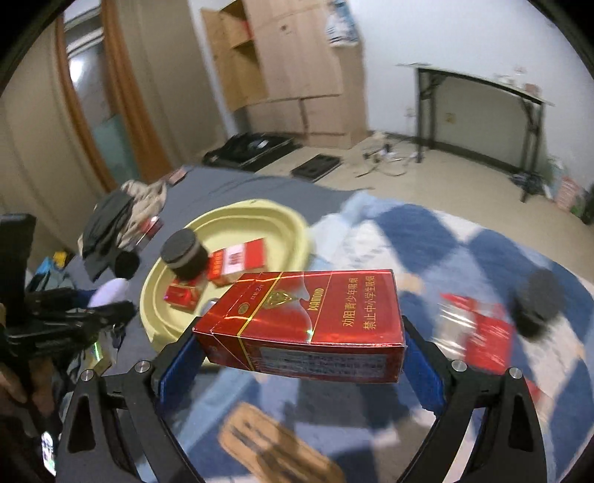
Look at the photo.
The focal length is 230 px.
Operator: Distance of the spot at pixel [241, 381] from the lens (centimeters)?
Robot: 25.5 cm
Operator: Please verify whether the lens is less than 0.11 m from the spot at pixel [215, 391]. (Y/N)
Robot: N
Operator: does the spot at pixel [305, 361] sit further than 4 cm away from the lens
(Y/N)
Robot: Y
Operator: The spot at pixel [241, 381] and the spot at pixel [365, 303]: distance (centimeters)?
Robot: 23.2 cm
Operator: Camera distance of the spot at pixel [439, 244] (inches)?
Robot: 11.8 in
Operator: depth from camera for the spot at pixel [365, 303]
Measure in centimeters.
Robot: 9.6 cm
